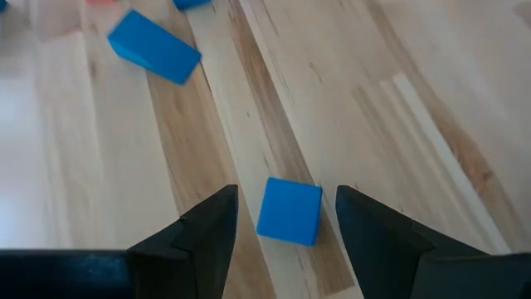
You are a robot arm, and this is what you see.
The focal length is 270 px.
the blue block at (x=288, y=220) - width (cm): 3.1
range to the blue block at (x=288, y=220) (cm): 15.0
